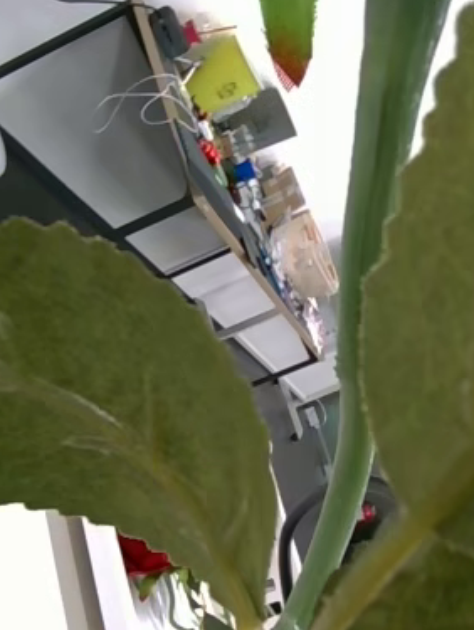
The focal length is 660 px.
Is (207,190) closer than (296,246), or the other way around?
(207,190)

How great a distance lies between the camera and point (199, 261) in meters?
3.605

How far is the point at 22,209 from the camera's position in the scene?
8.011 ft

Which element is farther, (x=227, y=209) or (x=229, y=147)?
(x=229, y=147)

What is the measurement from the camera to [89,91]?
2397 mm

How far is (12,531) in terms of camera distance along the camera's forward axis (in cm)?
45.9

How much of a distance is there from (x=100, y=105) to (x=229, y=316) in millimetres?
1915

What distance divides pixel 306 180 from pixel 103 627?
2.858m

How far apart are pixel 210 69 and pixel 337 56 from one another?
54.4 cm

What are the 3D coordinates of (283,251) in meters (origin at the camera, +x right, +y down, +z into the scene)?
(0.195, -0.260, 2.779)

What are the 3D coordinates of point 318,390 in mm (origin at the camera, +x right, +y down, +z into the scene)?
(666, 622, 5321)

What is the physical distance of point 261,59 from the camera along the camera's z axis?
96.51 inches

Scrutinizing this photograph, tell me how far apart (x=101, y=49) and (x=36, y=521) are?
2.060 metres

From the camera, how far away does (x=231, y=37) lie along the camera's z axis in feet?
7.602

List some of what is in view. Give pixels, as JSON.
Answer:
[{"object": "leaves", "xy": [84, 395]}]

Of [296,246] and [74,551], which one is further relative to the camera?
[296,246]

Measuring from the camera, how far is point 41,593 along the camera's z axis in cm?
45.7

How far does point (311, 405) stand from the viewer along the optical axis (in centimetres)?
543.8
